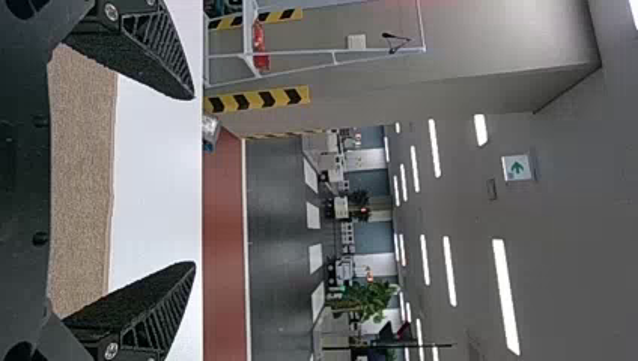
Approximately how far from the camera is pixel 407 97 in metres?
2.419

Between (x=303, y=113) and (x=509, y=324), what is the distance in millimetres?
3332

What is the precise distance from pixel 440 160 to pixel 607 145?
4247mm

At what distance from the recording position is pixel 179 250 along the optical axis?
0.508 metres

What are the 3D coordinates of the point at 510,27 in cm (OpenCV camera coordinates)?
(125.4, -101.6, 217.2)

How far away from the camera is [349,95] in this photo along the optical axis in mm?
2309

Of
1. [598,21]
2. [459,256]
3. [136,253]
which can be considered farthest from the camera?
[459,256]

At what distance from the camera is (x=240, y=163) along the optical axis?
10.755 ft

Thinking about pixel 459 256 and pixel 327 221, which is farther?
pixel 327 221

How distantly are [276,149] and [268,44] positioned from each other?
246.1cm

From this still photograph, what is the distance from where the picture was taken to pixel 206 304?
7.874ft

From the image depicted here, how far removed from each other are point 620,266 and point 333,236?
957.7cm

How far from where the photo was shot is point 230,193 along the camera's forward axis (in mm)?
2988

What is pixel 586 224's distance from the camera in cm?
234.4

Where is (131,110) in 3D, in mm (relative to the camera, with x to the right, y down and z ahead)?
(-252, -90, 425)

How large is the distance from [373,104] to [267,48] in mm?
896

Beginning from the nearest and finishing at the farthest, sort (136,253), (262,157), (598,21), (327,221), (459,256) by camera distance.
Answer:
(136,253) < (598,21) < (262,157) < (459,256) < (327,221)

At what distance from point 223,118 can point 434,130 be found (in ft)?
16.106

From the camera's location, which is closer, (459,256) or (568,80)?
(568,80)

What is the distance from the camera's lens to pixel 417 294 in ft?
32.940

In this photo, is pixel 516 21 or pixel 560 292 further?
pixel 560 292

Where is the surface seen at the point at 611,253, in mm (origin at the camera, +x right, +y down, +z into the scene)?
(1891, 489, 2129)

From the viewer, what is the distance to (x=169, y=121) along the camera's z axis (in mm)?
509
